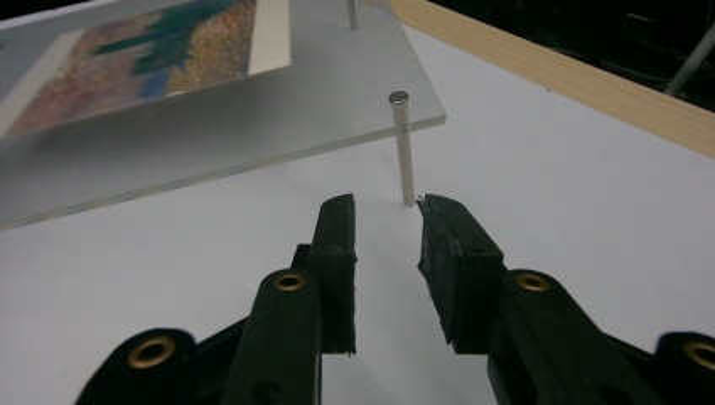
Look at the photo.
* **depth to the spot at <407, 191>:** 7.5 inches
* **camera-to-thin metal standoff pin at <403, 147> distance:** 6.5 inches
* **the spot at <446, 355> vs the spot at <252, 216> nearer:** the spot at <446, 355>
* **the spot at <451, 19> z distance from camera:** 15.5 inches
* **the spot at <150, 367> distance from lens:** 2.2 inches
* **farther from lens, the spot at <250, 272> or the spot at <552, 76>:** the spot at <552, 76>
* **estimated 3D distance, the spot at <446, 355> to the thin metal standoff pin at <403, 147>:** 3.5 inches
